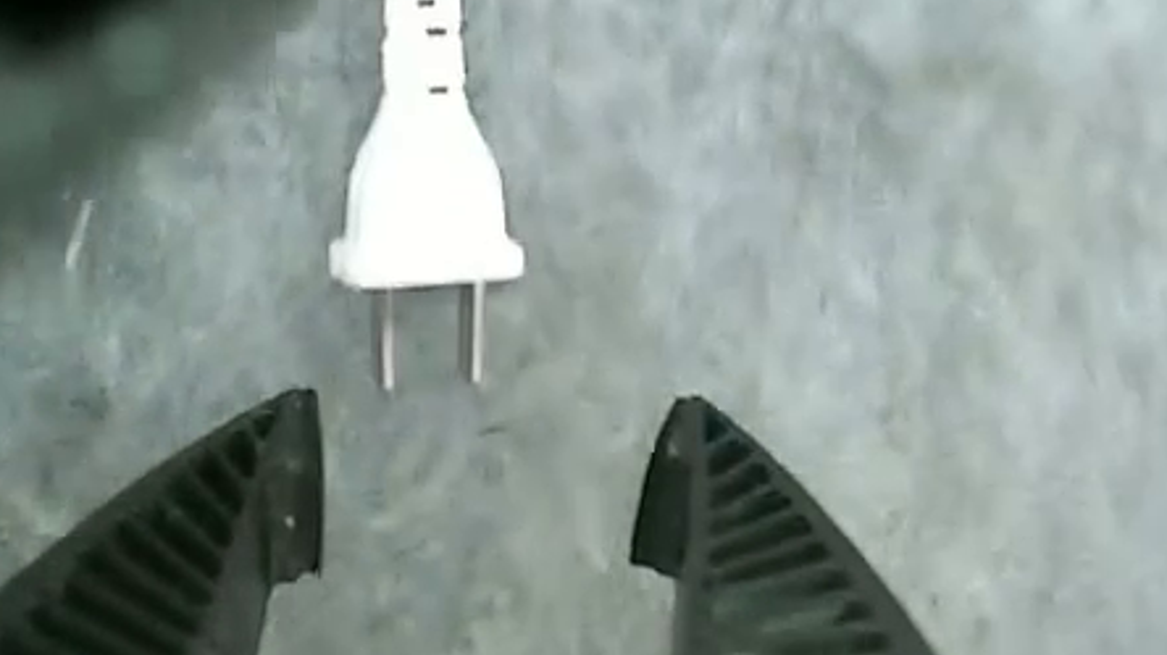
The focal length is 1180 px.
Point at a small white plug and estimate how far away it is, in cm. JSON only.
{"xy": [429, 209], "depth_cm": 14.8}
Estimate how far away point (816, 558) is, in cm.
10.6
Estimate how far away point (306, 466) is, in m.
0.127
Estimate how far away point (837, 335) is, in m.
0.174
